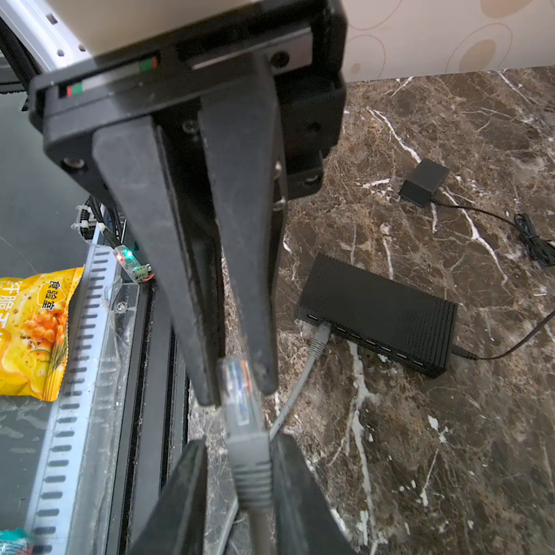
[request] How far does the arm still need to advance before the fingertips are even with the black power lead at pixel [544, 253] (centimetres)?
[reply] 24.3cm
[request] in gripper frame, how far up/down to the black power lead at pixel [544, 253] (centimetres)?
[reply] 4.3cm down
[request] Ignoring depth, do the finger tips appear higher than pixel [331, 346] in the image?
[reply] No
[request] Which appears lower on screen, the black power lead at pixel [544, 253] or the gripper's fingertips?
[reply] The gripper's fingertips
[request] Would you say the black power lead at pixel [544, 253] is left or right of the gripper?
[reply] Right
